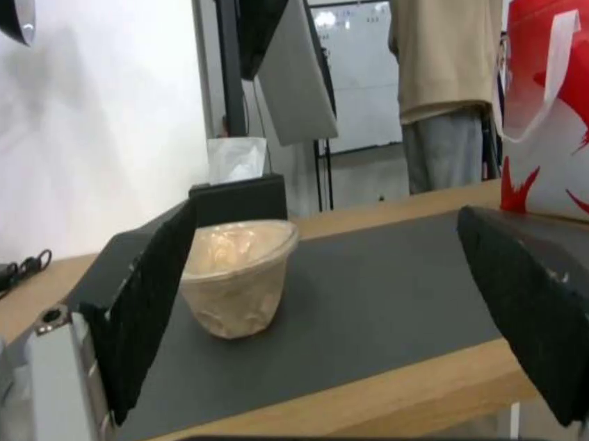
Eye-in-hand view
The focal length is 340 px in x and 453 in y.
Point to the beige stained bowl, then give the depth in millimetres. x=238, y=279, 291 mm
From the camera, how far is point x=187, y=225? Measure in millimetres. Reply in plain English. Estimated at 121 mm.
